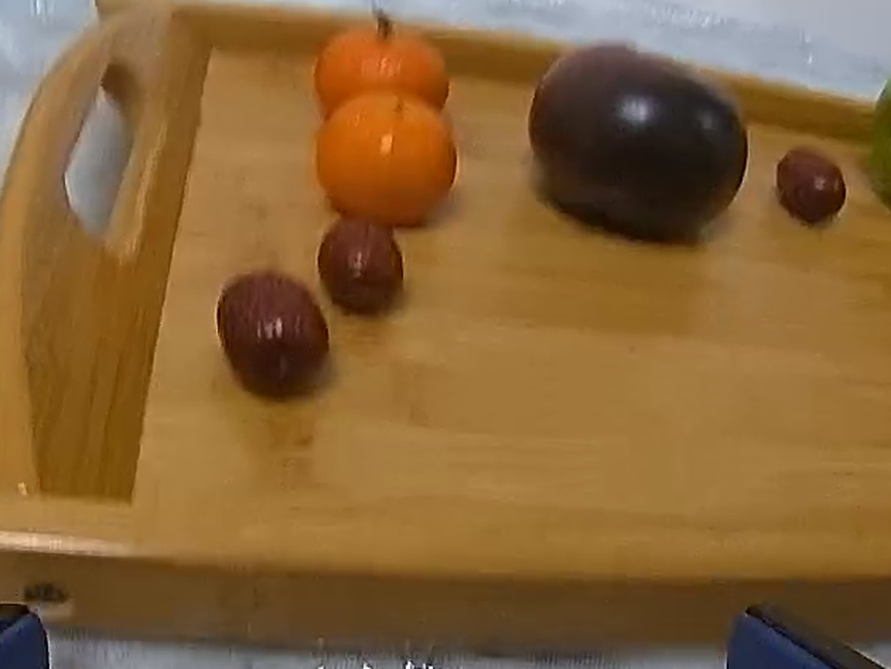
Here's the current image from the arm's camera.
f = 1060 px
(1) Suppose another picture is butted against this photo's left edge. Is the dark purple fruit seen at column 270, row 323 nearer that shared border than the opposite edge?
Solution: Yes
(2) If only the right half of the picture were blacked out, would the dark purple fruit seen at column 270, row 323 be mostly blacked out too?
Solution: No
